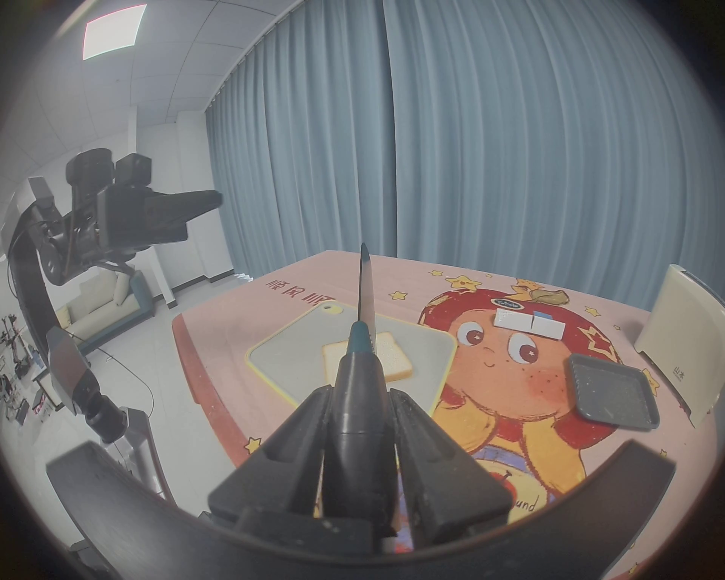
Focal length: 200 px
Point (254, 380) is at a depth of 8.7 inches.
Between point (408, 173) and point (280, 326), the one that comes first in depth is point (280, 326).
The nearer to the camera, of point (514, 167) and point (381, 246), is point (514, 167).
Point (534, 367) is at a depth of 7.5 inches.
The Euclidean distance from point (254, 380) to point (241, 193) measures 98.4 inches.
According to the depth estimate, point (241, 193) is 77.1 inches from the camera.
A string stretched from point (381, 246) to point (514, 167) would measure 31.7 inches.
